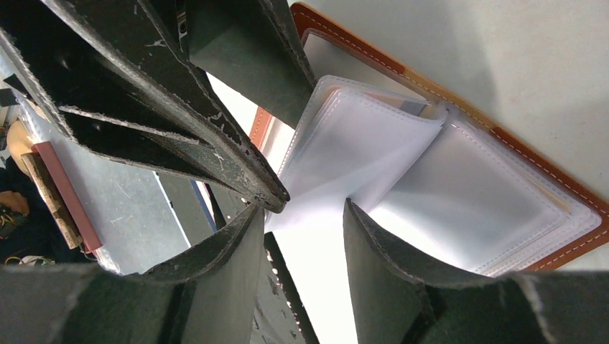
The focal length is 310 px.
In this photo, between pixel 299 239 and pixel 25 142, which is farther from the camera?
pixel 25 142

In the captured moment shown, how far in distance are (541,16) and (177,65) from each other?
12.0 cm

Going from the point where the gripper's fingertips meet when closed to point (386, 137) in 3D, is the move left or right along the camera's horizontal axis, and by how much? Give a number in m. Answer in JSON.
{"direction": "right", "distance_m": 0.032}

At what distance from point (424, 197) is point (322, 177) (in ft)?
0.152

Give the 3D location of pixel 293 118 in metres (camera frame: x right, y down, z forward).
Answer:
(-0.006, -0.024, 0.138)

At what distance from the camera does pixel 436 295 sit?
0.044m

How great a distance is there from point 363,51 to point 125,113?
9.9 centimetres

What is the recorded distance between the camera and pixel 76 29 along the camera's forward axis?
0.067m

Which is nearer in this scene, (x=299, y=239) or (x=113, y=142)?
(x=113, y=142)

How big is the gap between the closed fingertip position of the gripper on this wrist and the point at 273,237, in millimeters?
109

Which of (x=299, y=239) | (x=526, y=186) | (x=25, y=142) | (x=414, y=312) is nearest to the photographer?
(x=414, y=312)

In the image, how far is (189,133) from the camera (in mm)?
100

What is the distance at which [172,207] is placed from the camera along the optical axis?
1.056ft

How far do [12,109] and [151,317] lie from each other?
0.736 metres

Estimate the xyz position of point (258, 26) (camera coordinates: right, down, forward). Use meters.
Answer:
(-0.018, -0.053, 0.111)

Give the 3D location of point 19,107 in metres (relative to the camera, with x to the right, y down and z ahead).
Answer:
(-0.520, -0.116, 0.553)

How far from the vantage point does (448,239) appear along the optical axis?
5.34 inches

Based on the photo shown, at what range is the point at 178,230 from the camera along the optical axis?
1.100 ft

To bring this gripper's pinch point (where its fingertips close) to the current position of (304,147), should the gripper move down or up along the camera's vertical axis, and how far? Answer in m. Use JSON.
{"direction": "up", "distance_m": 0.027}

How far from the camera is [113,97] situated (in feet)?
0.326

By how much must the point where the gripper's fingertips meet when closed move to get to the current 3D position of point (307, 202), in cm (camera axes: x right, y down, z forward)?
(0.2, -0.3, -0.8)

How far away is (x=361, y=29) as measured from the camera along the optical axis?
14.3 centimetres

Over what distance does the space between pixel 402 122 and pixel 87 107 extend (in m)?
0.106

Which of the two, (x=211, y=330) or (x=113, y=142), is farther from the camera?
(x=113, y=142)

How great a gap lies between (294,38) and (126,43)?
0.061m

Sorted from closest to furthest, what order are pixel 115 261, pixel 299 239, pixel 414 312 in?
1. pixel 414 312
2. pixel 299 239
3. pixel 115 261

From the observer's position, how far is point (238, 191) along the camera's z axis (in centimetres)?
11.8
